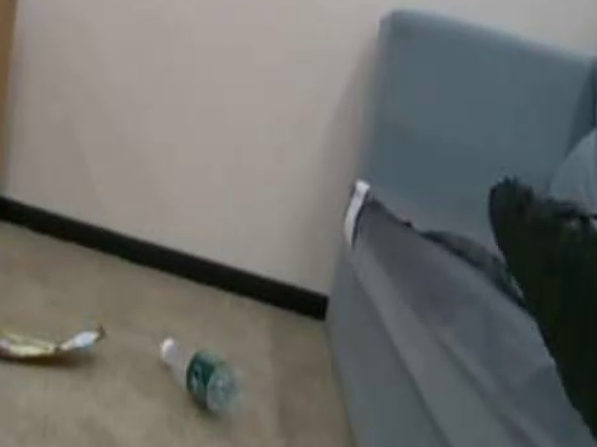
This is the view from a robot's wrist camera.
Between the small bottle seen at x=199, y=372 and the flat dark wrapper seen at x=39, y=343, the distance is 27 cm.
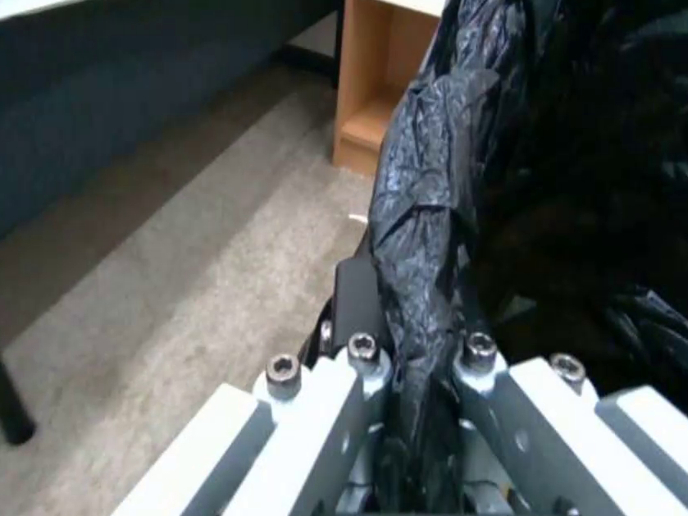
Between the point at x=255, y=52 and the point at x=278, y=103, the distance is 37 cm.
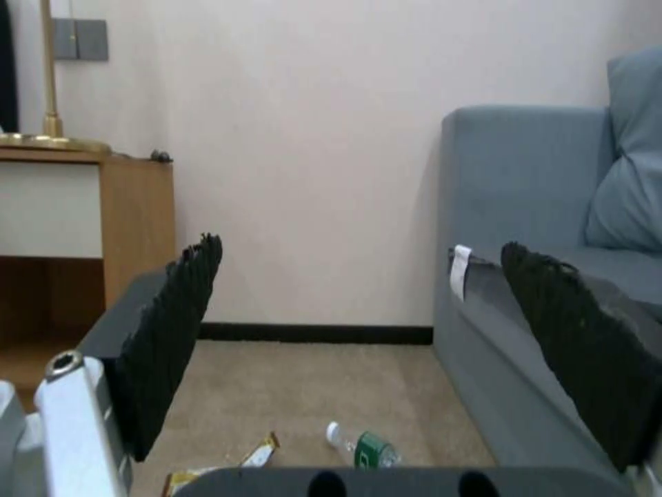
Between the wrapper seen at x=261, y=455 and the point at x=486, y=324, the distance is 48 cm.
